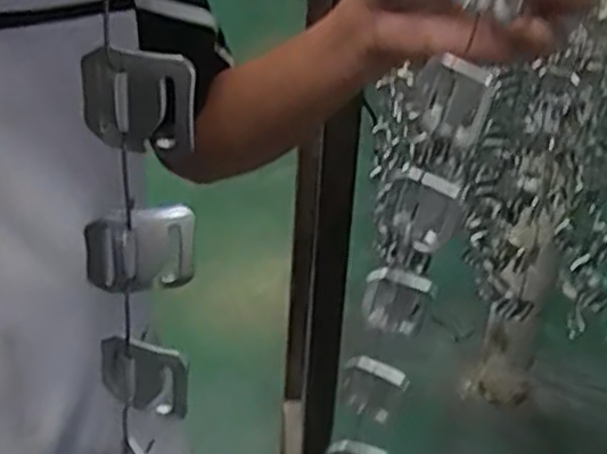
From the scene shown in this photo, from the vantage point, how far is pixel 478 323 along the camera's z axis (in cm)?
182.5

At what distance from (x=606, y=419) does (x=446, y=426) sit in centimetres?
44.4

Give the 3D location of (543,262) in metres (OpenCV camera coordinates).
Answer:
(0.489, 0.072, 1.603)

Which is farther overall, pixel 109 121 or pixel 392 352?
pixel 392 352

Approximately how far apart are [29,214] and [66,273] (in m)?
0.046

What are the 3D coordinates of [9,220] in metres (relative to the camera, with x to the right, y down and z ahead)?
(-0.170, -0.004, 0.460)

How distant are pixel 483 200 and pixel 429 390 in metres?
1.064

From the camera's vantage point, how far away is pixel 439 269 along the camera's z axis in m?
1.731

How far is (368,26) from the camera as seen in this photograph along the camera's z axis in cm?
44.5

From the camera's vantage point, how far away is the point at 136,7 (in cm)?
53.5

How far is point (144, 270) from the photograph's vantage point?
0.314 metres

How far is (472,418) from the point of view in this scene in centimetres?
191.2

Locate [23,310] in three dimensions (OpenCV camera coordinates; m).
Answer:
(-0.168, 0.050, 0.480)

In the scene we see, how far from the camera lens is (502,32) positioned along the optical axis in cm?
39.1

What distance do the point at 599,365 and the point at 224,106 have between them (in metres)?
1.871

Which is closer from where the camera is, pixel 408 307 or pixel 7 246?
pixel 7 246

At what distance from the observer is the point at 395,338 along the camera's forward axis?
1.798 m

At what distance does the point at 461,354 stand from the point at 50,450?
4.722 ft

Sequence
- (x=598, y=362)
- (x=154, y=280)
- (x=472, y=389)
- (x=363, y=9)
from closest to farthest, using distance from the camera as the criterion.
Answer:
(x=154, y=280) → (x=363, y=9) → (x=472, y=389) → (x=598, y=362)

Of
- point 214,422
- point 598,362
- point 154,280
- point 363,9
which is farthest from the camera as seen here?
point 598,362

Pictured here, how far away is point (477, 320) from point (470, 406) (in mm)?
227

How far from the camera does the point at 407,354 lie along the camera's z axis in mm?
1837

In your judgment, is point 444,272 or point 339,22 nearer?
point 339,22
